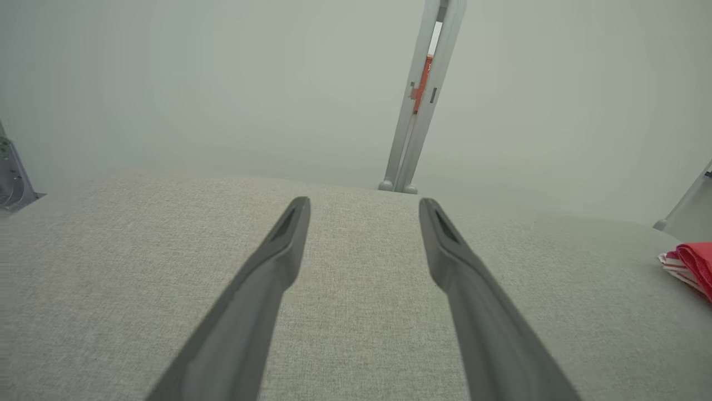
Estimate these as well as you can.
Operator: Compare the depth of point (180, 294) and point (165, 205). Which is farther?
A: point (180, 294)
B: point (165, 205)
Robot: B
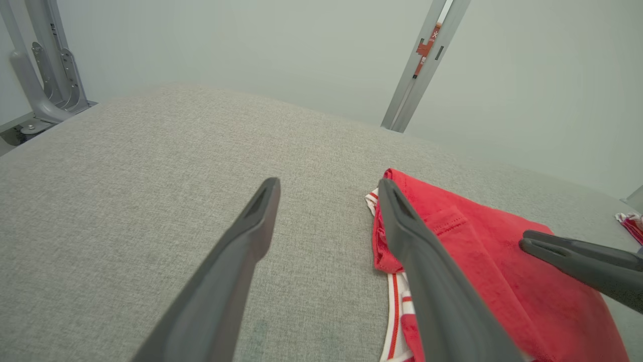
Operator: Compare the depth of point (140, 209) and point (61, 283). Which is farther?
A: point (61, 283)
B: point (140, 209)
Robot: B
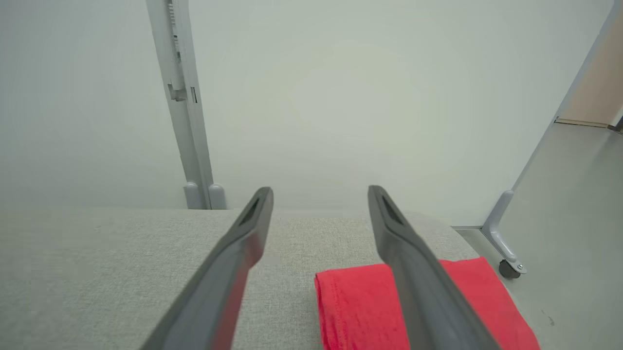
Operator: Compare the depth of point (414, 169) and the red garment located at (355, 306). Which is farther?
A: the red garment located at (355, 306)
B: point (414, 169)
Robot: B
